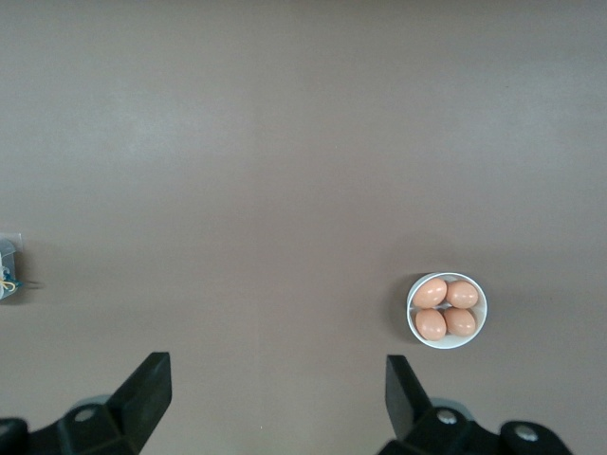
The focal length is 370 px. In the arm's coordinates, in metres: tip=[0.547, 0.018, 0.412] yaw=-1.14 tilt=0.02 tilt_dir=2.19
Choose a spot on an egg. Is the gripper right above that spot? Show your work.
Egg: at (431, 294)
Where the gripper would land: (302, 235)
Gap right in the image ≈ 0.190 m
Gap up in the image ≈ -0.083 m
Image right, in the arm's axes = (cos(yaw), sin(yaw)) = (cos(-1.14), sin(-1.14)) = (0.418, -0.909)
Image up, in the arm's axes = (-sin(yaw), cos(yaw)) = (0.909, 0.418)
Move = gap right · image right + gap up · image up = 0.190 · (0.418, -0.909) + (-0.083) · (0.909, 0.418) = (0.004, -0.207) m
New position = tip + move = (0.547, 0.018) + (0.004, -0.207) = (0.551, -0.189) m
Length of the move = √(0.004² + (-0.207)²) = 0.207 m
Lined up (within 0.02 m)? 0.207 ≥ 0.02, so no
